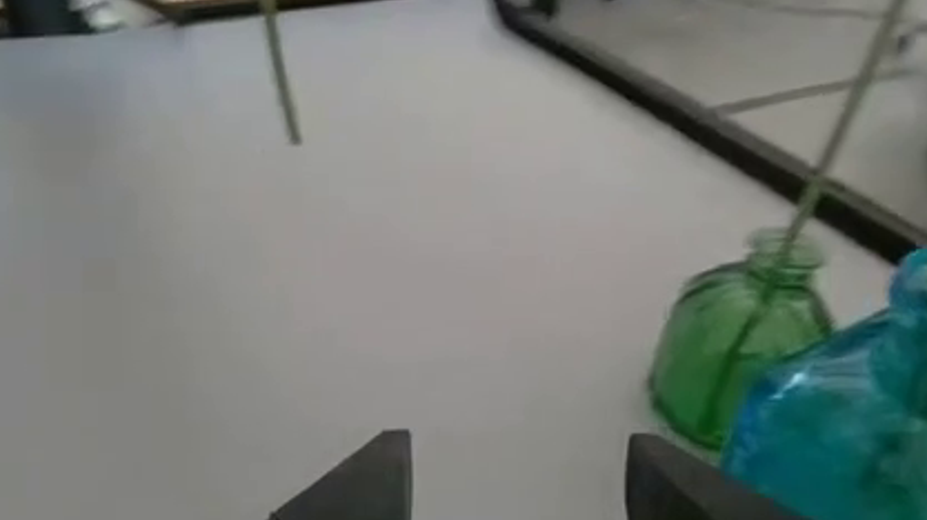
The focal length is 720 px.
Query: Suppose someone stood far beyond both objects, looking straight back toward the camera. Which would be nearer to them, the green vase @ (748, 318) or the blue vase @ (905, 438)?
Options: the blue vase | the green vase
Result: the green vase
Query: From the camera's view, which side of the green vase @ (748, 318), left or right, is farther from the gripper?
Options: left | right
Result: right
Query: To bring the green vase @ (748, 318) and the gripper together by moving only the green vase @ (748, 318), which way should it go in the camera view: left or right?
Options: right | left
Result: left
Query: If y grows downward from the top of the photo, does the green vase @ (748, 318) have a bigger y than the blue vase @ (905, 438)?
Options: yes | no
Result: no
